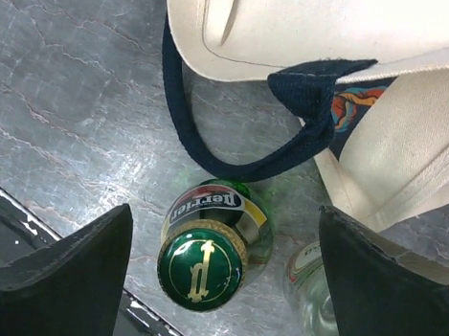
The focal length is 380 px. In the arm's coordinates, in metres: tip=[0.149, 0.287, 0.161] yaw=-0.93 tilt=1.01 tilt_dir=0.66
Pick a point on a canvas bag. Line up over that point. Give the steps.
Canvas bag: pixel (441, 14)
Going straight down, the gripper lands at: (231, 220)
Gap right in the image ≈ 0.098 m
Gap up in the image ≈ 0.091 m
Image right, in the arm's axes = (cos(yaw), sin(yaw)) = (cos(-0.93), sin(-0.93)) = (0.598, -0.802)
Image up, in the arm's axes = (-sin(yaw), cos(yaw)) = (0.802, 0.598)
Move = gap right × image right + gap up × image up = 0.098 × (0.598, -0.802) + 0.091 × (0.802, 0.598) = (0.132, -0.024) m
Target = tip + move = (0.149, 0.287) + (0.132, -0.024) = (0.281, 0.263) m
Length of the move = √(0.132² + (-0.024)²) = 0.134 m
Lined up to begin with (within 0.02 m)? 0.134 ≥ 0.02, so no
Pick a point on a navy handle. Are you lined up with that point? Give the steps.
Navy handle: pixel (303, 86)
Going straight down, the gripper lands at: (231, 220)
Gap right in the image ≈ 0.030 m
Gap up in the image ≈ 0.050 m
Image right, in the arm's axes = (cos(yaw), sin(yaw)) = (cos(-0.93), sin(-0.93)) = (0.598, -0.802)
Image up, in the arm's axes = (-sin(yaw), cos(yaw)) = (0.802, 0.598)
Move = gap right × image right + gap up × image up = 0.030 × (0.598, -0.802) + 0.050 × (0.802, 0.598) = (0.058, 0.006) m
Target = tip + move = (0.149, 0.287) + (0.058, 0.006) = (0.207, 0.293) m
Length of the move = √(0.058² + 0.006²) = 0.058 m
Lined up (within 0.02 m)? 0.058 ≥ 0.02, so no
